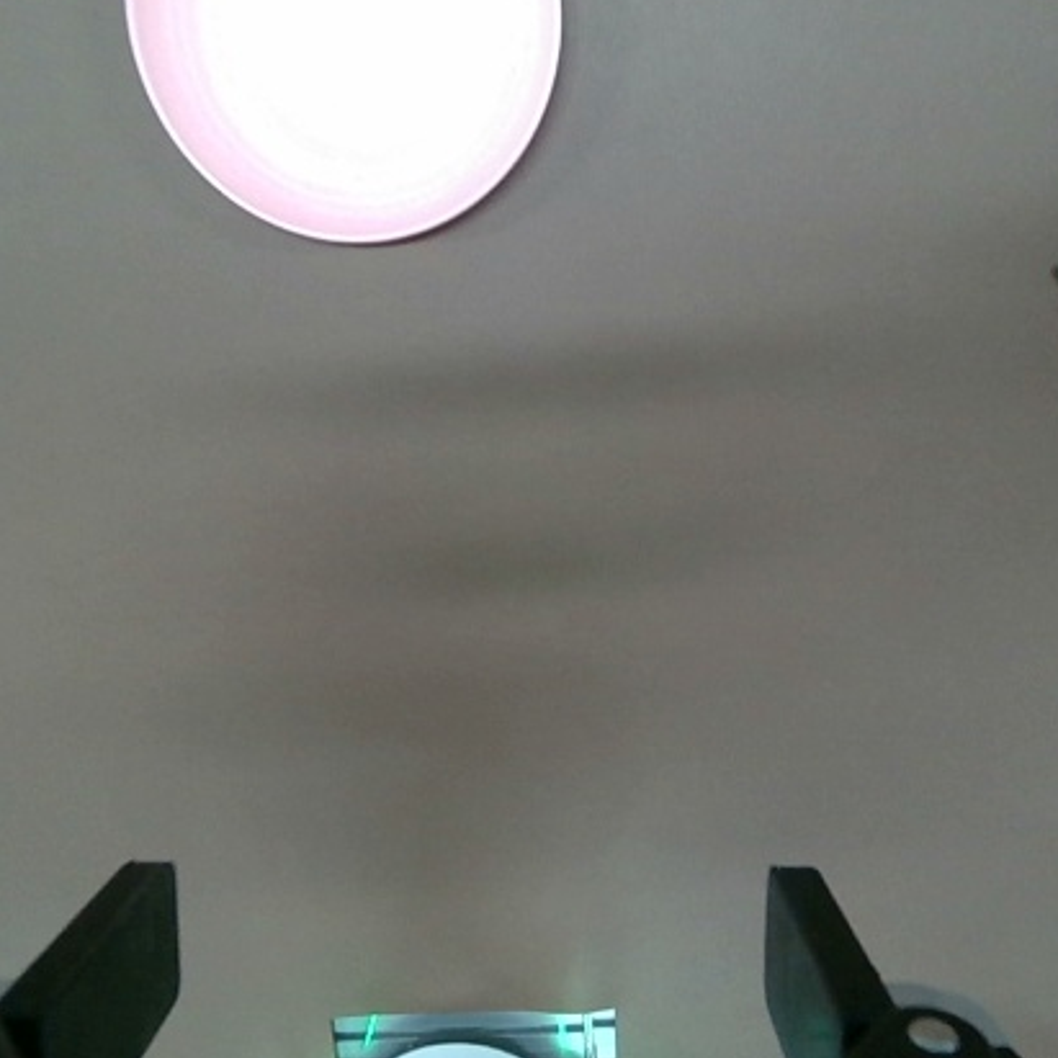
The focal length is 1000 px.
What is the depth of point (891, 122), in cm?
48.6
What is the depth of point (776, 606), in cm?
57.4
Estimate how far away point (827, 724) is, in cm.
60.0
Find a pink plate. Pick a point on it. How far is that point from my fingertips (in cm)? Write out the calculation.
Where the fingertips would meet: at (475, 887), depth ≈ 16.4 cm
Pink plate: at (343, 42), depth ≈ 46.9 cm
Ahead = object depth - fingertip depth = 46.9 - 16.4 = 30.5 cm
Right of the fingertips ≈ -8.2 cm
Down from the fingertips ≈ -28.4 cm
Distance = √(ahead² + right² + down²) = √(30.5² + (-8.2)² + (-28.4)²) = 42.5 cm
